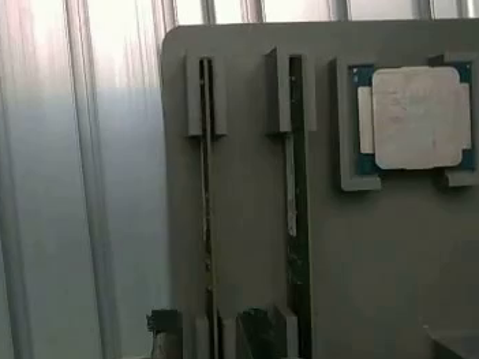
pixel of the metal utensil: metal utensil not found
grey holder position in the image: (396, 262)
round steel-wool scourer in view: 0
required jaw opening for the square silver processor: 4.0 centimetres
